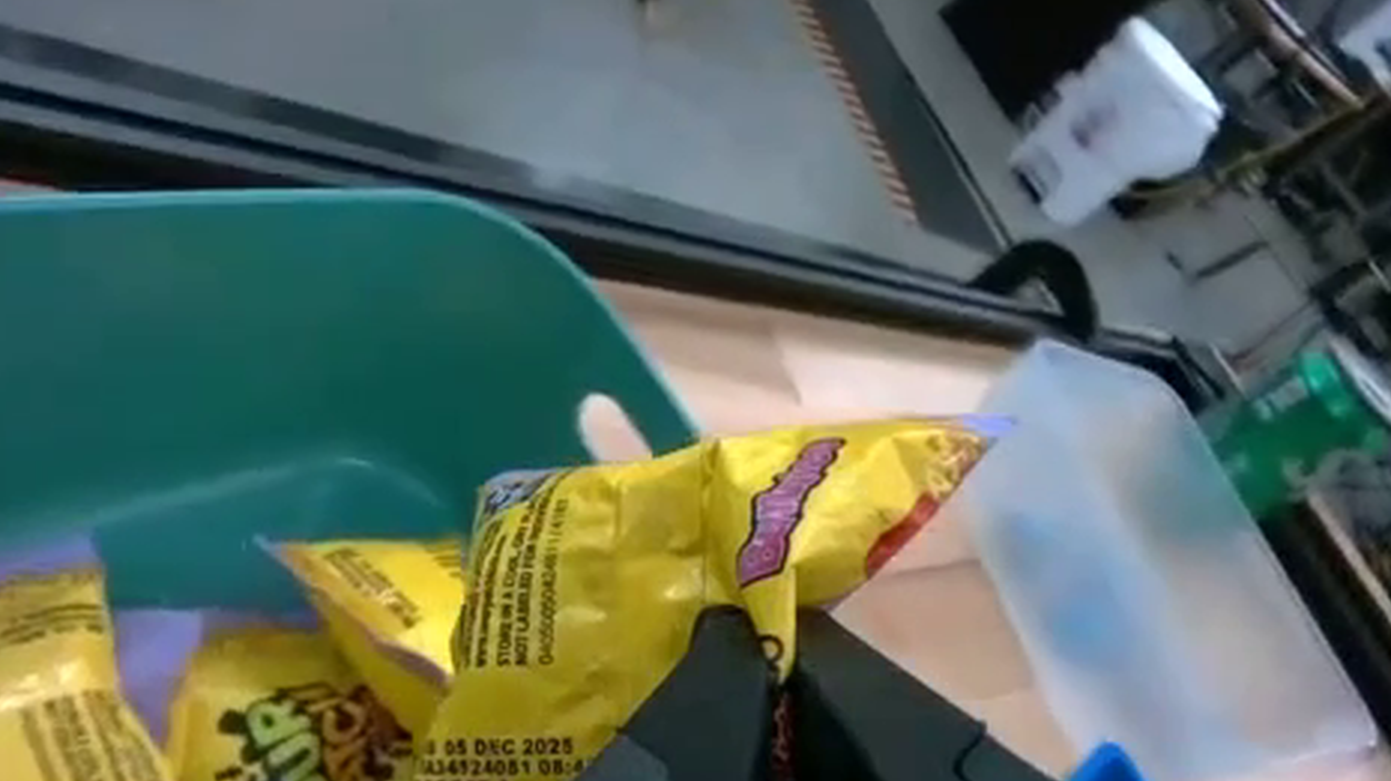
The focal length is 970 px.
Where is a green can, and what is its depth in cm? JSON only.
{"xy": [1317, 417], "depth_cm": 47.3}
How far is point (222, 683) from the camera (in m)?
0.183
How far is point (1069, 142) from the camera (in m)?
3.584
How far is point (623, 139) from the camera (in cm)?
220.8
